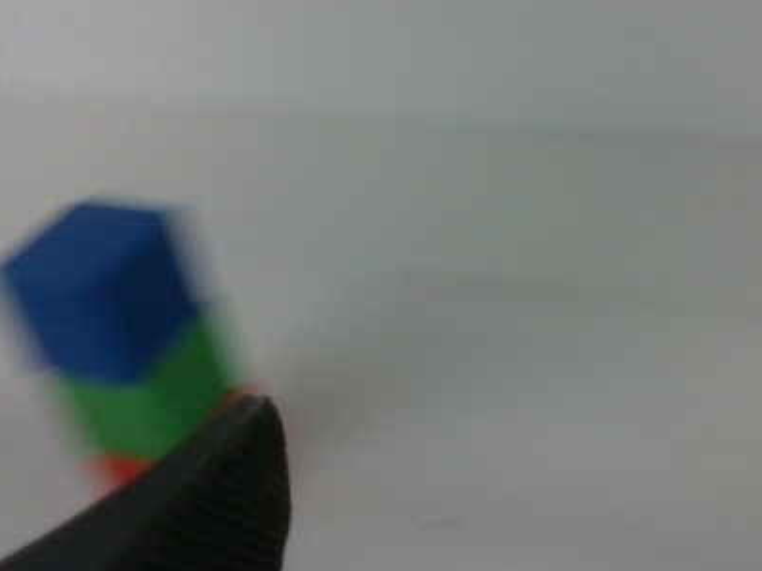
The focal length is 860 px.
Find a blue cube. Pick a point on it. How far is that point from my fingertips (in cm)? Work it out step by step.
Where the fingertips would meet: pixel (550, 461), depth ~ 11.9 cm
Blue cube: pixel (92, 277), depth ~ 31.7 cm
Forward = object depth - fingertip depth = 31.7 - 11.9 = 19.8 cm
Right of the fingertips ~ -15.6 cm
Down from the fingertips ~ -1.5 cm
Distance = sqrt(forward**2 + right**2 + down**2) = sqrt(19.8**2 + (-15.6)**2 + (-1.5)**2) = 25.3 cm
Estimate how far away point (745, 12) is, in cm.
55.7
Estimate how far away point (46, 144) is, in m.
0.66
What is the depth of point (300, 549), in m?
0.37
